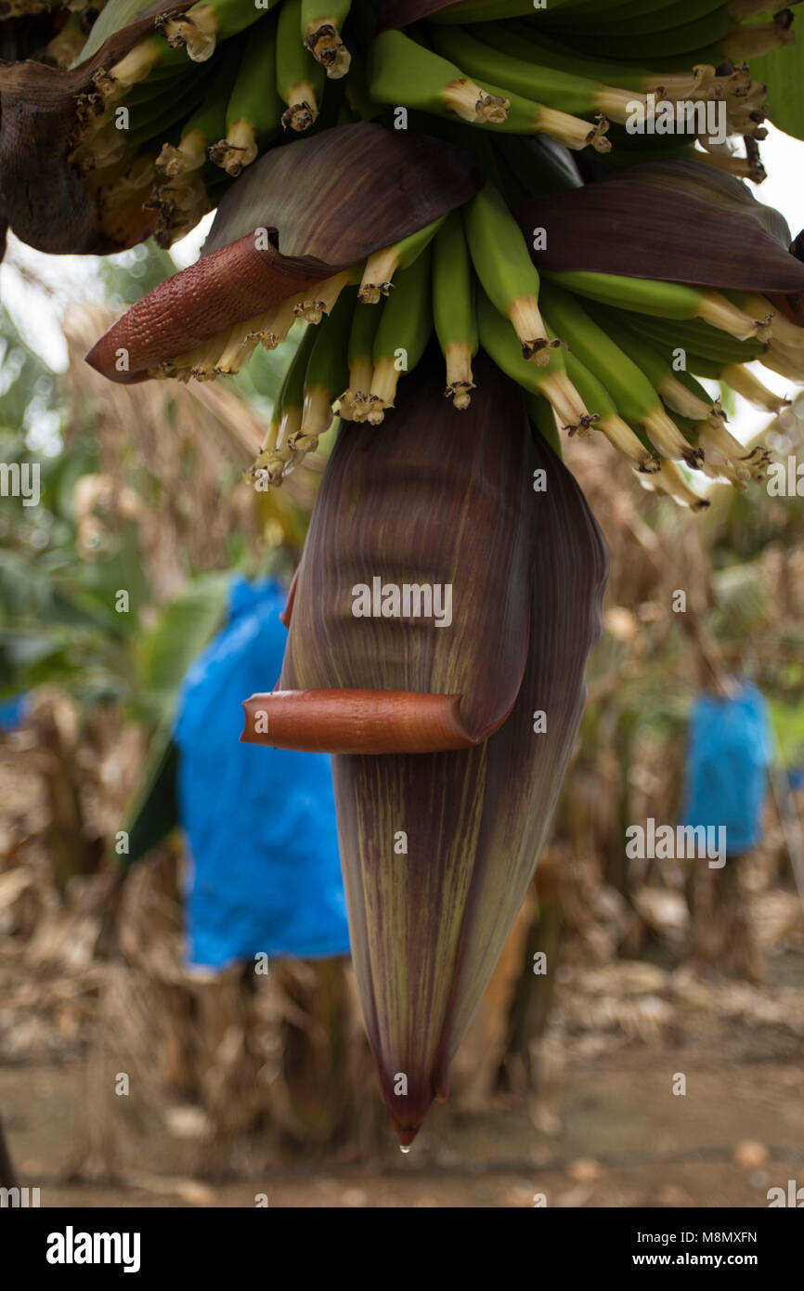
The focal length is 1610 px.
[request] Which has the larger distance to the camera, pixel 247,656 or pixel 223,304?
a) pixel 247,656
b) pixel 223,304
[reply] a
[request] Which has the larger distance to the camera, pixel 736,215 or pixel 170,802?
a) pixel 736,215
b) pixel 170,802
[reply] b
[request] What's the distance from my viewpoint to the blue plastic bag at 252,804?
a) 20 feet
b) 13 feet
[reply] b
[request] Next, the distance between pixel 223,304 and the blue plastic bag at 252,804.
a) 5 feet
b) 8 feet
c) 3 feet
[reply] b
